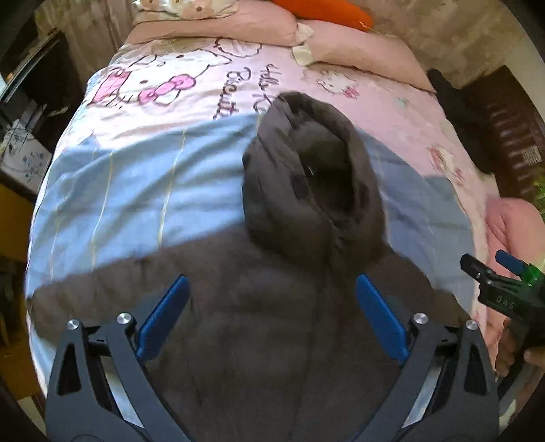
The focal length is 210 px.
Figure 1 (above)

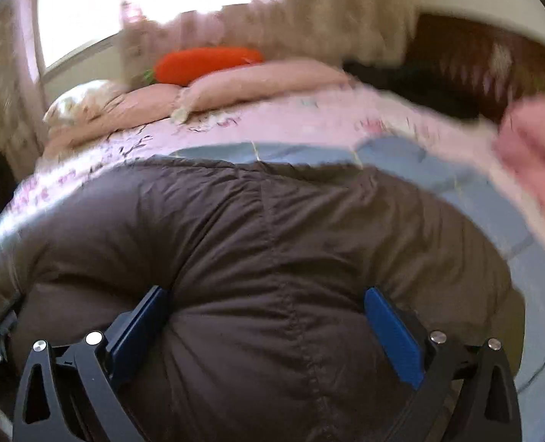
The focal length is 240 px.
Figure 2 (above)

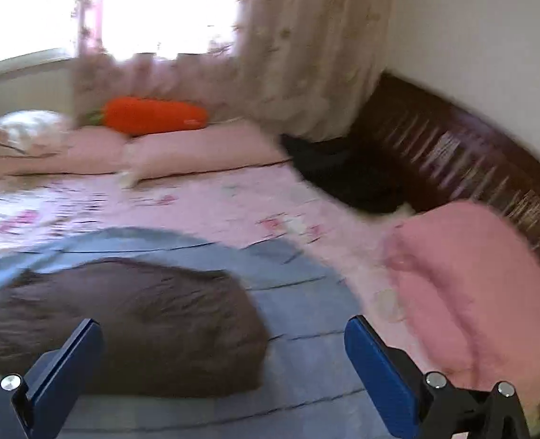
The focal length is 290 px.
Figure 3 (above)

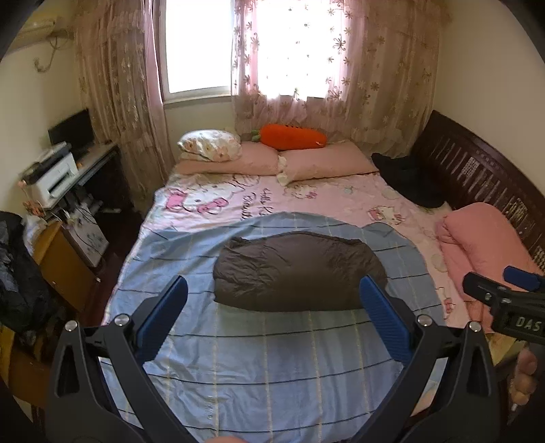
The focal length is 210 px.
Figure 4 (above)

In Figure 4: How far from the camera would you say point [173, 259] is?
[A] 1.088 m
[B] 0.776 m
B

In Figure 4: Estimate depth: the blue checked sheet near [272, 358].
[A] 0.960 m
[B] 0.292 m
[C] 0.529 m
C

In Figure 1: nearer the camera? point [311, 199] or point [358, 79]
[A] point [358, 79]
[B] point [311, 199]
B

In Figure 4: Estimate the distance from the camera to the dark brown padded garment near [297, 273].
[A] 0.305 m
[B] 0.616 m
B

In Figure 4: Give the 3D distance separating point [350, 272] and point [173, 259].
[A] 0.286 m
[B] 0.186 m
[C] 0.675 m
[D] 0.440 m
C

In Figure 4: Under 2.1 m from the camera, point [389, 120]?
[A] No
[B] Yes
B

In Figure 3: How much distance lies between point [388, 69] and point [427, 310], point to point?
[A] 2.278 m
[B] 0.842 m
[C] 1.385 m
C

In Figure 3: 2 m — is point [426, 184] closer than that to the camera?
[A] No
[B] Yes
B

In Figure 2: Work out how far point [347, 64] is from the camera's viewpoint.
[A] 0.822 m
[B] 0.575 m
A

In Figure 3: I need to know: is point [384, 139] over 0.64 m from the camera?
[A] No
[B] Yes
B

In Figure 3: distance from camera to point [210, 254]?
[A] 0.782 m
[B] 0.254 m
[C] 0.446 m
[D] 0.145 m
A

